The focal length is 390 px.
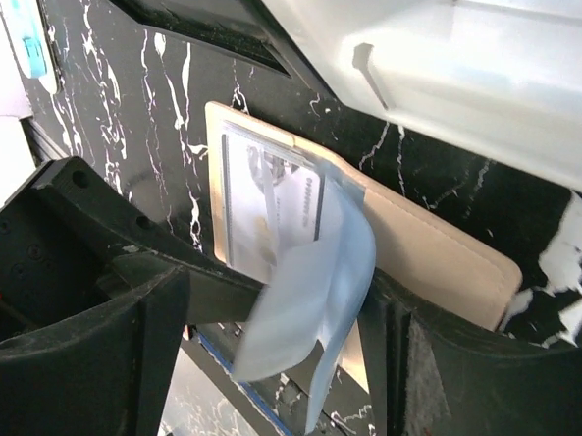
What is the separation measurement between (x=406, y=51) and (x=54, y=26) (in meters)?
0.363

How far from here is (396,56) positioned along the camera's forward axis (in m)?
0.075

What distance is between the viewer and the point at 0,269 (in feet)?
0.462

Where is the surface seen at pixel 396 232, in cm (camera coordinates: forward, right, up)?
(13.8, 3.8, -0.5)

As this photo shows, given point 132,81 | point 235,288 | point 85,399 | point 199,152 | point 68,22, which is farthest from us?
point 68,22

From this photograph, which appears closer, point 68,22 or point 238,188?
point 238,188

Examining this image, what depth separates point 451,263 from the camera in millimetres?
127

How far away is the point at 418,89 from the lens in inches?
3.11

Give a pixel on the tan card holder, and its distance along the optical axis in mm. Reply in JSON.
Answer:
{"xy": [440, 263], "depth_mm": 130}

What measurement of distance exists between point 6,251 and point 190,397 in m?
0.404

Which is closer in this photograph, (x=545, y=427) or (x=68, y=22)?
(x=545, y=427)

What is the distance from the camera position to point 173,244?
17.9cm

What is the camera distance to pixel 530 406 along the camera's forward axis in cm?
5.0

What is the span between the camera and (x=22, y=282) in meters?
0.147

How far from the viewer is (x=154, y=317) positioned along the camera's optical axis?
111 mm

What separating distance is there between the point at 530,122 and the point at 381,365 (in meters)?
0.078

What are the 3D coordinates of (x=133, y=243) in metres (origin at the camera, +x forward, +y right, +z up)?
(0.169, -0.069, -0.011)

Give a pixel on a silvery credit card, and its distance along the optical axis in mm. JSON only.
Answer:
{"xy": [272, 200], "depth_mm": 180}
